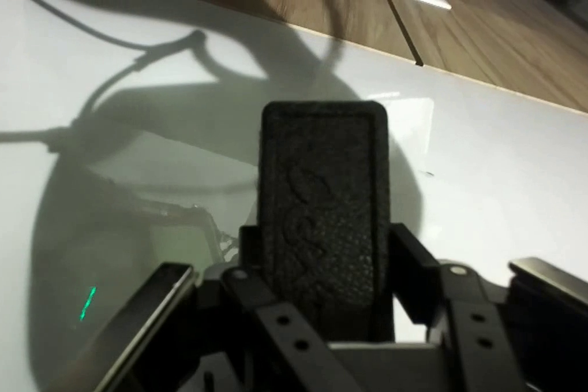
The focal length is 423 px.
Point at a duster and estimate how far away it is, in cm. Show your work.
Pixel: (324, 173)
Edge pixels: (257, 222), (389, 220)
Size in pixels = sqrt((389 - 257)^2 + (222 - 220)^2) = 132 px
True size: about 4.8 cm
Distance from the camera = focal length * true size / size in pixels = 423 * 4.8 / 132 = 15.4 cm
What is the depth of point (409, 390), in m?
0.08
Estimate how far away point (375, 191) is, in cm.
15.8
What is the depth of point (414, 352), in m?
0.09
